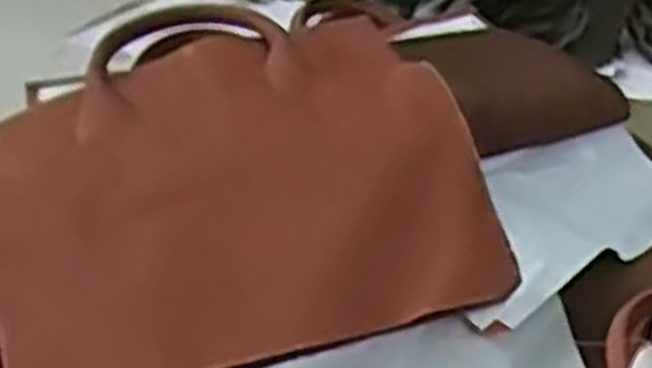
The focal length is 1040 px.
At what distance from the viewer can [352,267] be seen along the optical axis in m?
0.517

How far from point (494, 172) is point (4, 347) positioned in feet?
0.996

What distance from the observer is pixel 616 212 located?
64.3cm

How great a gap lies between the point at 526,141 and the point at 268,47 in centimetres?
18.2

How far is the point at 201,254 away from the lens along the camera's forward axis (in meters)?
0.504

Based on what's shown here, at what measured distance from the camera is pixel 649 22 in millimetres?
958

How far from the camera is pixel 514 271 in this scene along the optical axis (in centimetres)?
53.3

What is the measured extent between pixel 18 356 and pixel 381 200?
191mm

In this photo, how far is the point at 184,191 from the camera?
51.8cm

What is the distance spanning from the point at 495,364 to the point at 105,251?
0.685ft

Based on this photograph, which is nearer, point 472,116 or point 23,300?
point 23,300

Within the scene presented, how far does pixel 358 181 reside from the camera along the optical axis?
53.8 cm

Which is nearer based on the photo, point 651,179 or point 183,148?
point 183,148

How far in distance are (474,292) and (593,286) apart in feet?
0.305

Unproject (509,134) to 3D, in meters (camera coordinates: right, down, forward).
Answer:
(0.117, -0.031, 0.657)

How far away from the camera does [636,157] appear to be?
68.8 centimetres

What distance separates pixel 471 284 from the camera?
0.521 metres

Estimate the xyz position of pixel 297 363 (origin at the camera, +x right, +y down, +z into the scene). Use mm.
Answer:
(-14, 85, 490)

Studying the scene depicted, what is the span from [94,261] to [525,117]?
307 millimetres

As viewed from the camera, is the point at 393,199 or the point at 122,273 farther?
the point at 393,199

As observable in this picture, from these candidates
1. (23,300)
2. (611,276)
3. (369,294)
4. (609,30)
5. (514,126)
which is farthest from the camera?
(609,30)

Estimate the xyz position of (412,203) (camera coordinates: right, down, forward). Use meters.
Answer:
(0.044, 0.010, 0.526)

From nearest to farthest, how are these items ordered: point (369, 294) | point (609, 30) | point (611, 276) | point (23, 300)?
point (23, 300) → point (369, 294) → point (611, 276) → point (609, 30)
